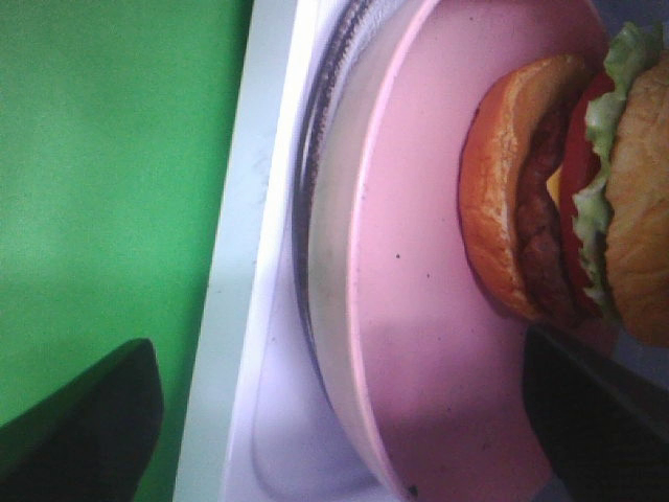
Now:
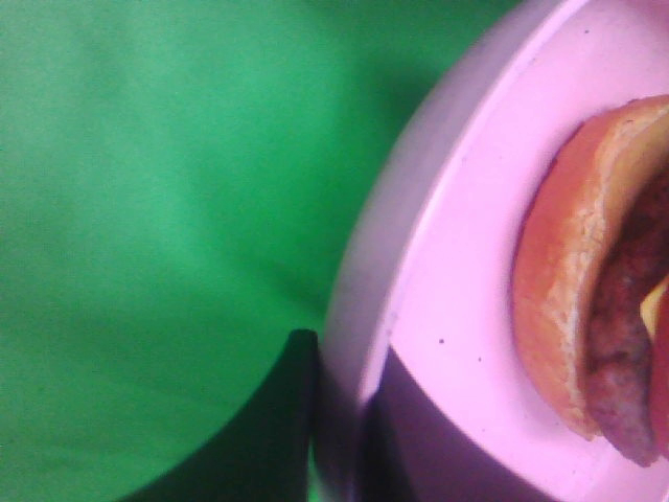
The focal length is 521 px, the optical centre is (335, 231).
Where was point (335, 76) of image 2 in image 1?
out of view
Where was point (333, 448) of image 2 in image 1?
moved
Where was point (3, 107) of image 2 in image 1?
out of view
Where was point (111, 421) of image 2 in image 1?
out of view
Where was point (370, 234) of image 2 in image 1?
moved
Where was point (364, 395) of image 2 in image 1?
moved
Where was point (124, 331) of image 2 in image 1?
out of view
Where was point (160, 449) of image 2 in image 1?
out of view
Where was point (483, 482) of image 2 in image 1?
on the gripper
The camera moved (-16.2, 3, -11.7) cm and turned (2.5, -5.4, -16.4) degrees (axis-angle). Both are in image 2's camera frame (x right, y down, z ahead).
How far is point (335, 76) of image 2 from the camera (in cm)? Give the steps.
Match in image 1: out of view, so can't triangulate
Depth ≈ 20.7 cm
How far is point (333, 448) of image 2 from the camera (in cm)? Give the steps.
Match in image 1: it moved, so can't triangulate
Depth ≈ 9.3 cm
